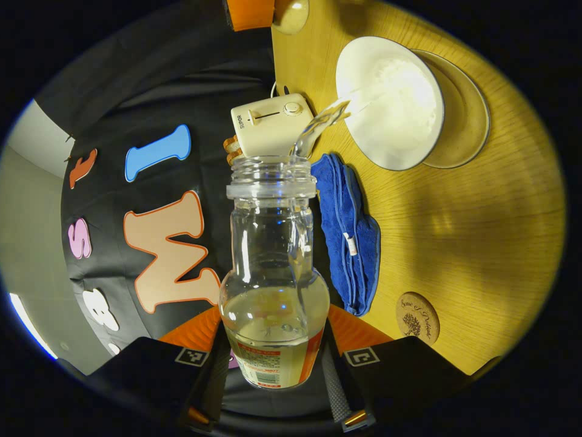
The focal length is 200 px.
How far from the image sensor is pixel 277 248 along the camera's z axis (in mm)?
83

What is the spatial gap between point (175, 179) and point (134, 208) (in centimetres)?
17.6

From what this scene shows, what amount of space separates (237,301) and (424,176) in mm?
178

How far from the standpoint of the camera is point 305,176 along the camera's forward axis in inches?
3.48

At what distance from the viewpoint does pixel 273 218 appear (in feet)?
0.267

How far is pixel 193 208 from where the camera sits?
0.476m

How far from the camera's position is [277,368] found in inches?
3.06

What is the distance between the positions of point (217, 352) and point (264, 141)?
330mm

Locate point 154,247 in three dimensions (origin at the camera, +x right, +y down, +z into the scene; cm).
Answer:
(-38.3, 9.3, 44.6)

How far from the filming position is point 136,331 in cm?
40.5

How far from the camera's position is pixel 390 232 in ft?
0.716

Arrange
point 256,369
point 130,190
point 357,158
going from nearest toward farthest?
point 256,369 < point 357,158 < point 130,190

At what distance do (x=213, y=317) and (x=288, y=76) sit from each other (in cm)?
52.0

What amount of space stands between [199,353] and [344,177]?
0.277 metres

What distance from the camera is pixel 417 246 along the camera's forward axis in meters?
0.170

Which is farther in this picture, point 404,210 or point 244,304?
point 404,210

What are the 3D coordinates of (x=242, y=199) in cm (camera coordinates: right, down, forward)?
(-2.1, -0.9, 8.1)

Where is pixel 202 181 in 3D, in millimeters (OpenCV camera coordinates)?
(-242, -118, 484)

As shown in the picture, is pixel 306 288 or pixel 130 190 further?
pixel 130 190

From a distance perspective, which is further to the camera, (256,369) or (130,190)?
(130,190)

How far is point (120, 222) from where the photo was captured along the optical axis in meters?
0.437

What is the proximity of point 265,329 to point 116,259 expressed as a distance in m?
0.654

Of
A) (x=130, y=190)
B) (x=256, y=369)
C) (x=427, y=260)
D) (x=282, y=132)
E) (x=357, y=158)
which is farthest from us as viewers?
(x=130, y=190)
